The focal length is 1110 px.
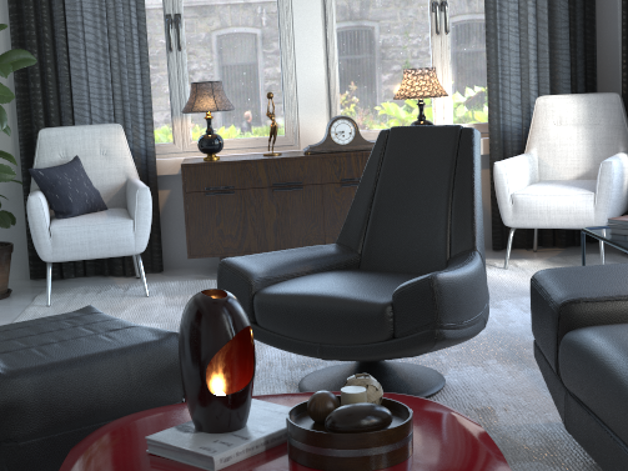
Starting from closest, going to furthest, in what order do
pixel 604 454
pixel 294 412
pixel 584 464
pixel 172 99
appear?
pixel 294 412
pixel 604 454
pixel 584 464
pixel 172 99

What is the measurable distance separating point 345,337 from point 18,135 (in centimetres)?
322

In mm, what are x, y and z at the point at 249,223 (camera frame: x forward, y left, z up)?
(5552, 328, 63)

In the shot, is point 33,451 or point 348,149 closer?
point 33,451

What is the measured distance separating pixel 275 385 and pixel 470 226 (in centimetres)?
83

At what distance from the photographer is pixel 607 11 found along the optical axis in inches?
237

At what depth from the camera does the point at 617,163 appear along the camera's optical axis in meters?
5.26

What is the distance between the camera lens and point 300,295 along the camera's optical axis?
3388 mm

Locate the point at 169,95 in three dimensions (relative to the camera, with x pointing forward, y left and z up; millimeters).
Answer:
(5944, 783, 755)

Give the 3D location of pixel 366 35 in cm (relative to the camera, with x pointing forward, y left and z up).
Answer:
(596, -28, 107)

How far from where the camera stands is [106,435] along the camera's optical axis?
2356 millimetres

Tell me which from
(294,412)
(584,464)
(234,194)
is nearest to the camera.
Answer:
(294,412)

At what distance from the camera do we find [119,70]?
5.73 m

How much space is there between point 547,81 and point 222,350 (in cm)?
402

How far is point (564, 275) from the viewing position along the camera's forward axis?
311 centimetres

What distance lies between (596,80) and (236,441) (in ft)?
14.3

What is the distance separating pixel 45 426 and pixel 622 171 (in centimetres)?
346

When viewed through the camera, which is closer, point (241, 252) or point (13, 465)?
point (13, 465)

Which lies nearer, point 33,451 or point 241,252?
point 33,451

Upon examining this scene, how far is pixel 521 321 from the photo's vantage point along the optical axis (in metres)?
4.40

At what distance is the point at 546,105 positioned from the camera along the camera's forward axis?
19.1ft

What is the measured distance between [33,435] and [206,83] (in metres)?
3.10

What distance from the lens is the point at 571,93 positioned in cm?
591
